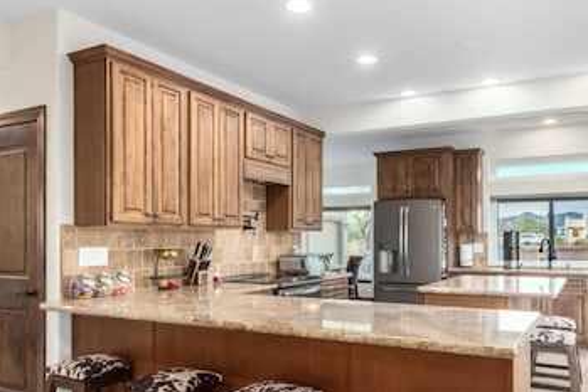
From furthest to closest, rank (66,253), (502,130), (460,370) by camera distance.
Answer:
(502,130) > (66,253) > (460,370)

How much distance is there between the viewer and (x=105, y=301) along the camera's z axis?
11.4 feet

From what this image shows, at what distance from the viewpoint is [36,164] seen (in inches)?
147

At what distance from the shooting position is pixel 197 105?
175 inches

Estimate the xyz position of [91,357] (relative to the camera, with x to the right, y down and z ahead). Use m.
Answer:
(-1.15, 0.93, 3.23)

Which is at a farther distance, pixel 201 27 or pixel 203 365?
pixel 201 27

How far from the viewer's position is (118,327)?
135 inches

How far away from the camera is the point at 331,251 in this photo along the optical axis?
1120 centimetres

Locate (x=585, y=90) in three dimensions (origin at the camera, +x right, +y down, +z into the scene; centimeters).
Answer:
(264, -96, 489)

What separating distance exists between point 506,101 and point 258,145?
243 centimetres

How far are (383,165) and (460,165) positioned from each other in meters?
1.05

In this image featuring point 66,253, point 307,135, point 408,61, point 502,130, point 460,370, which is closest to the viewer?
point 460,370

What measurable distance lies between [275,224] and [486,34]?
2953mm

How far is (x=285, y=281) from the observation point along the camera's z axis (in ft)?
17.8

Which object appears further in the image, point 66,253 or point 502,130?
point 502,130

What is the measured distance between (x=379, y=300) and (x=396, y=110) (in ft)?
8.68

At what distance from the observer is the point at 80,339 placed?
362 cm

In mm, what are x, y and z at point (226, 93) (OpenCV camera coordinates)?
(-589, -909, 4918)

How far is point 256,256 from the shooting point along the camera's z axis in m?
5.83

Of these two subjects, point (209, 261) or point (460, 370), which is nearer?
point (460, 370)

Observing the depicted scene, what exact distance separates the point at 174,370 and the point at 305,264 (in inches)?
129

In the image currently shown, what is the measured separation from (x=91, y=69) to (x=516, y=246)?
5.72 meters

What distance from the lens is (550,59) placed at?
4.51 m
